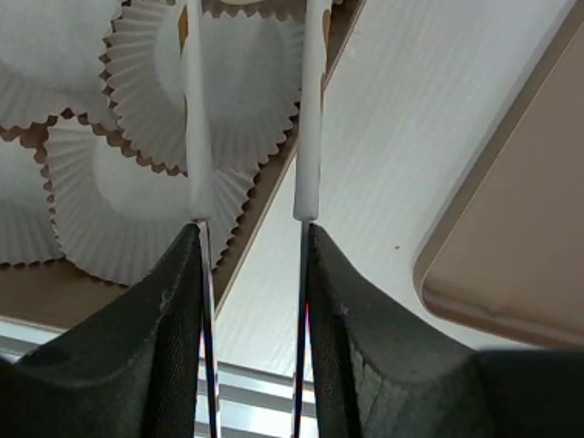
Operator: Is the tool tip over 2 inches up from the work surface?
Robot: yes
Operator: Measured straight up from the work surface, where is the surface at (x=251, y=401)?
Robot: 0.0 inches
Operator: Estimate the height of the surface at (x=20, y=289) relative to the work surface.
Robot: 1.6 inches
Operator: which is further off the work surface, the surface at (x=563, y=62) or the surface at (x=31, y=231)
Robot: the surface at (x=31, y=231)
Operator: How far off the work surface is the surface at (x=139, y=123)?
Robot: 1.1 inches
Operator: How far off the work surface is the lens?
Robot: 8.7 inches
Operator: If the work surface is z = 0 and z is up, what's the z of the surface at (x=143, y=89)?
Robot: 1.0 inches
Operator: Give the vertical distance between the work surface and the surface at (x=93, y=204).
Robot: 0.9 inches
